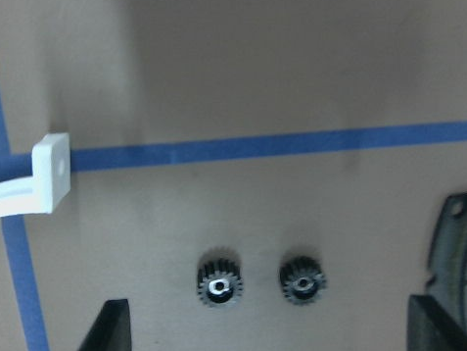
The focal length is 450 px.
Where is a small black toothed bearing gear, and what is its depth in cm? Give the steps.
Position in the image: (303, 279)
Edge pixels: (283, 290), (321, 271)
Span in pixels = sqrt((321 - 283)^2 + (290 - 271)^2) = 42 px
True span ≈ 2.3 cm
Depth = focal length * true span / span in pixels = 450 * 2.3 / 42 = 24.6 cm
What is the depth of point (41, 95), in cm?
20.5
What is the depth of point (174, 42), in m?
0.20
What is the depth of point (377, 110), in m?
0.22
